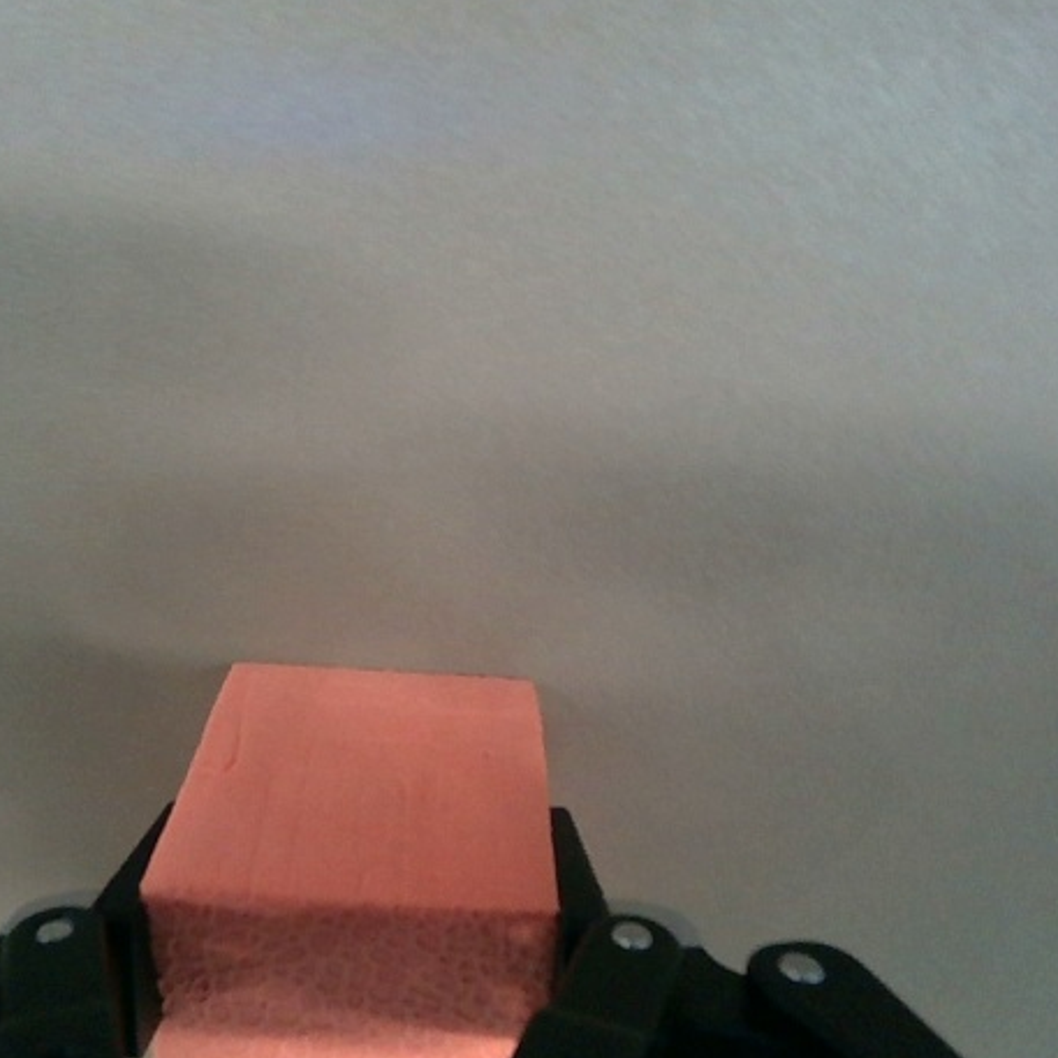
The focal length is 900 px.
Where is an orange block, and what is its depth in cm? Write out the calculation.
Position in the image: (353, 873)
Edge pixels: (147, 873), (552, 873)
Apparent size = 552 − 147 = 405 px
True size ≈ 5.5 cm
Depth = focal length × true size / apparent size = 900 × 5.5 / 405 = 12.2 cm
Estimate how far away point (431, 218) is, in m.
0.14
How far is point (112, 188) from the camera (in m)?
0.14
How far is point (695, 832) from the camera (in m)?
0.18
